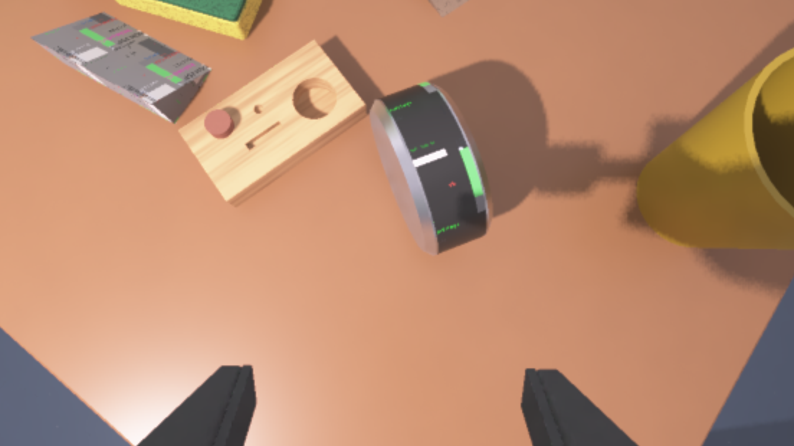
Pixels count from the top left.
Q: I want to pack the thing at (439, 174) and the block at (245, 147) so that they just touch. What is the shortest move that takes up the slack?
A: approximately 0.6 inches
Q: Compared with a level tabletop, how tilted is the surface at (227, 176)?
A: approximately 0 degrees
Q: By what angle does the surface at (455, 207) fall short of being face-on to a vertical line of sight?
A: approximately 41 degrees
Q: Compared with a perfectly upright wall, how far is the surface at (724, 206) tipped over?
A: approximately 6 degrees
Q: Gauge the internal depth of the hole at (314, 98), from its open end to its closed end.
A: approximately 0.6 inches
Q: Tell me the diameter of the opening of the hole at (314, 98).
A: approximately 1.0 inches
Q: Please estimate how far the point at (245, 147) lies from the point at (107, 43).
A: approximately 4.4 inches
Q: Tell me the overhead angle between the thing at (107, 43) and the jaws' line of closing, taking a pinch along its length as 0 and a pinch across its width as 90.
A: approximately 29 degrees
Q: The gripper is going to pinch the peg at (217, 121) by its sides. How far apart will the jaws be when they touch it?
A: approximately 0.6 inches
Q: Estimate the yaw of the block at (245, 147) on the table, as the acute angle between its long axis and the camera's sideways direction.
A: approximately 37 degrees
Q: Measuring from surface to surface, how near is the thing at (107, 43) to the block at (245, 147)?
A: approximately 0.6 inches
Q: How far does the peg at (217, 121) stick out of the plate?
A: approximately 0.3 inches
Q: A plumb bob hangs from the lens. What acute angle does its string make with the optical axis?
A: approximately 9 degrees
